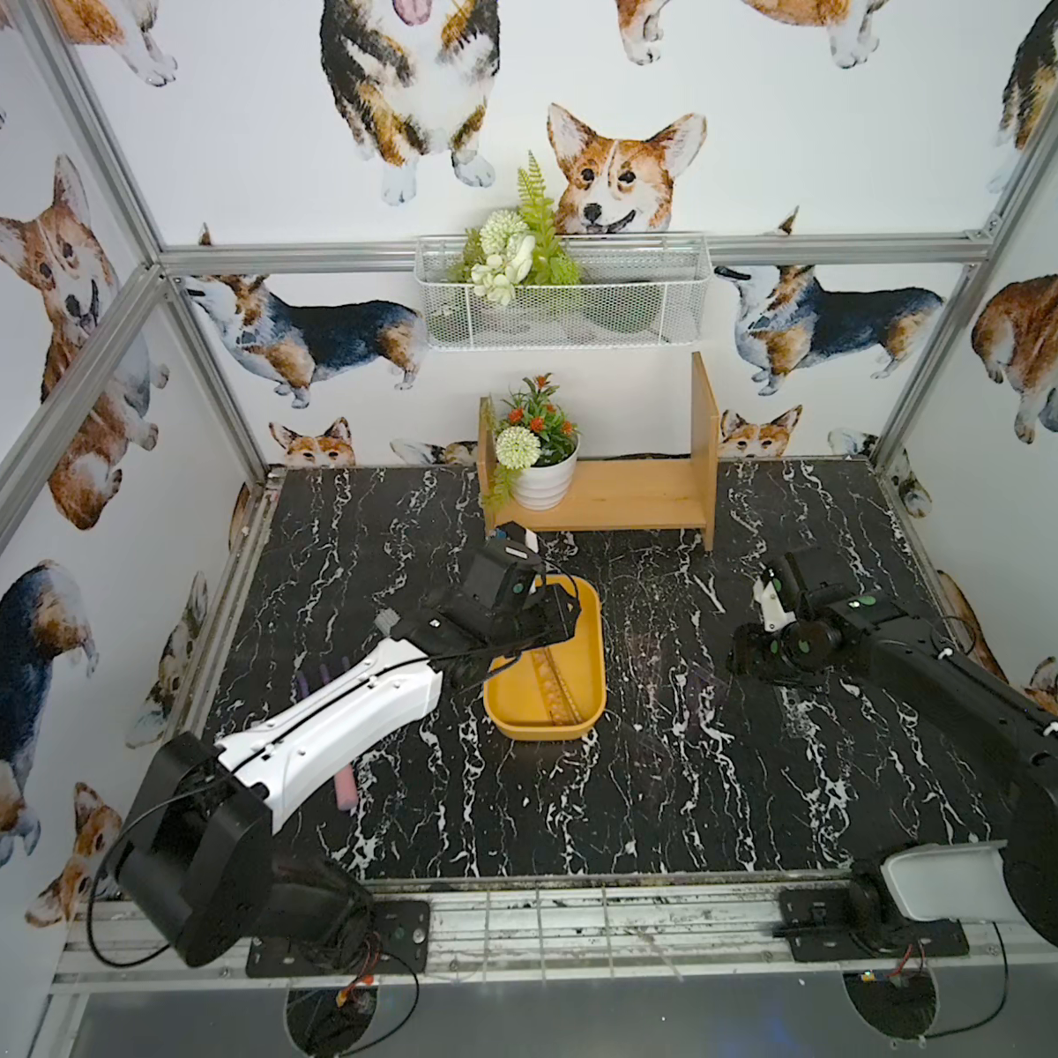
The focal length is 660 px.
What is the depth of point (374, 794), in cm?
85.8
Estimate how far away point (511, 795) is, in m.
0.858
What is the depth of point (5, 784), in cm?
67.3
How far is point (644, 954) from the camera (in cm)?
74.4
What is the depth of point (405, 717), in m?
0.558
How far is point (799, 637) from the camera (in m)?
0.717
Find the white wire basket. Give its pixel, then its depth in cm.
(480, 291), 84.8 cm
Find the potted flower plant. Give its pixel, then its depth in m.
(535, 444), 0.954 m
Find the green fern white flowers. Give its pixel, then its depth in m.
(507, 251), 0.810 m
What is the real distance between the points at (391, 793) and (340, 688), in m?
0.407
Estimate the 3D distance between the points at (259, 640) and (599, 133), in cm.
86.8
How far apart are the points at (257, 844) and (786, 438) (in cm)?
111.4
